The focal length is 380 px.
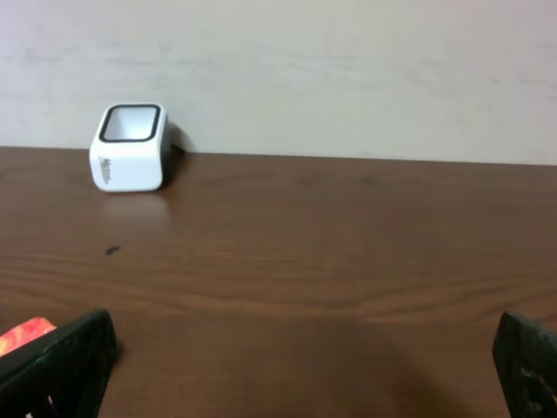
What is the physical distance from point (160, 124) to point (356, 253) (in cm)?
31.6

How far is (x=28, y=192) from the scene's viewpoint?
513 millimetres

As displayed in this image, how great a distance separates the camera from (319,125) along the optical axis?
0.586 m

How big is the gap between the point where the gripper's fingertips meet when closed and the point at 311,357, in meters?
0.207

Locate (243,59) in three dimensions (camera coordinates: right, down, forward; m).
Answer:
(-0.050, -0.216, 0.548)

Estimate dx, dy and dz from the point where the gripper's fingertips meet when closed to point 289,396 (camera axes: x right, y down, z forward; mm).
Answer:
(3, 95, 165)

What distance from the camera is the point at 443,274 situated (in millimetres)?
363

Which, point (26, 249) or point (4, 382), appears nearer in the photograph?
point (4, 382)

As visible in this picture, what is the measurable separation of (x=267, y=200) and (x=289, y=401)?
276 mm

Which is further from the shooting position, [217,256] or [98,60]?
[98,60]

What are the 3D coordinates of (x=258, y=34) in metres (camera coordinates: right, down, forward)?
(-0.027, -0.245, 0.529)

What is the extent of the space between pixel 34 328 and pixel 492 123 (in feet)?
2.022

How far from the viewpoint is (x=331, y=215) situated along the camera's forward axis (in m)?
0.459

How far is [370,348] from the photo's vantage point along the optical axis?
290 millimetres

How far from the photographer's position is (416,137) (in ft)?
1.908

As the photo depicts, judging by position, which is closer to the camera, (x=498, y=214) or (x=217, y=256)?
(x=217, y=256)

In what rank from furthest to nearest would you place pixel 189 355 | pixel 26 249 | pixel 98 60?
1. pixel 98 60
2. pixel 26 249
3. pixel 189 355

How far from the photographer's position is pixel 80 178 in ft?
1.791

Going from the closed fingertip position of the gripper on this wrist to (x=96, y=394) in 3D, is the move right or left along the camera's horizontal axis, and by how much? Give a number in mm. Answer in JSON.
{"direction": "left", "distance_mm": 48}

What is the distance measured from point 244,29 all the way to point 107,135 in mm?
235

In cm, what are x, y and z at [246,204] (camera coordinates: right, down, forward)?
(-3.9, -0.5, 48.0)

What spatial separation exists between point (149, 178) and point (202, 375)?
0.981ft

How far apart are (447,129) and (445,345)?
1.266 feet

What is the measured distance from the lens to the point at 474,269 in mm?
368

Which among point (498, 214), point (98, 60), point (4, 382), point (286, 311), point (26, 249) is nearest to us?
point (4, 382)

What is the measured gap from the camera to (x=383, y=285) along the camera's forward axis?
13.85 inches

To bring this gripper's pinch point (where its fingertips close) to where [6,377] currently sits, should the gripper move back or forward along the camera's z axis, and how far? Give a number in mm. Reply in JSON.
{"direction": "back", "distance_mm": 25}
